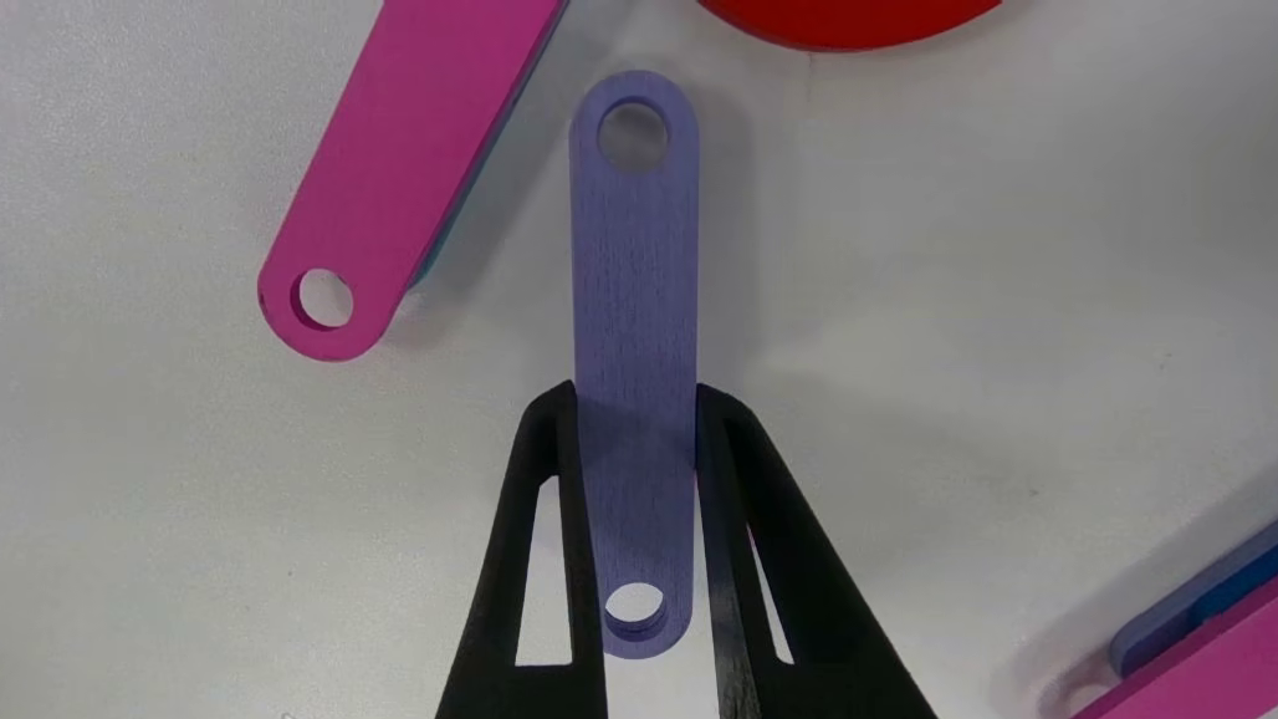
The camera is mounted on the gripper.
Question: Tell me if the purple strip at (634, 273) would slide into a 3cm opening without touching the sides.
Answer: yes

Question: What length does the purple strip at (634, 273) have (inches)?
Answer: 3.5

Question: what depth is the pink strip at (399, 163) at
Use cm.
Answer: 11.3

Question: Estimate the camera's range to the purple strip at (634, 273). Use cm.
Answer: 11.1

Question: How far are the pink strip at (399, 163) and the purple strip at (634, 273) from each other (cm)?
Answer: 3.7

